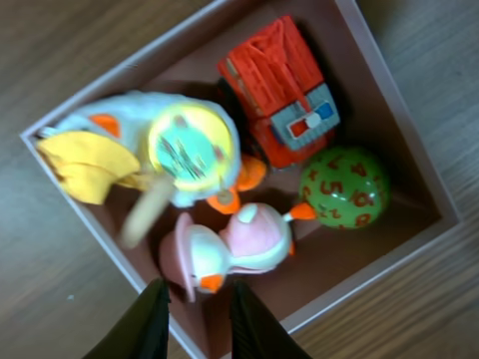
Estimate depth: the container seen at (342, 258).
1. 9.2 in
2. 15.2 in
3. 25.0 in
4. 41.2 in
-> 1.
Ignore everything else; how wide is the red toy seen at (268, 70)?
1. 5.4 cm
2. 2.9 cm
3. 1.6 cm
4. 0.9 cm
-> 1.
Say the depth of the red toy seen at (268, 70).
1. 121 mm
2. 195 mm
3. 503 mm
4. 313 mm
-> 2.
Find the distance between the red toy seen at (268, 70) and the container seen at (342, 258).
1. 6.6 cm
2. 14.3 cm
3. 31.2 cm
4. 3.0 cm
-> 2.
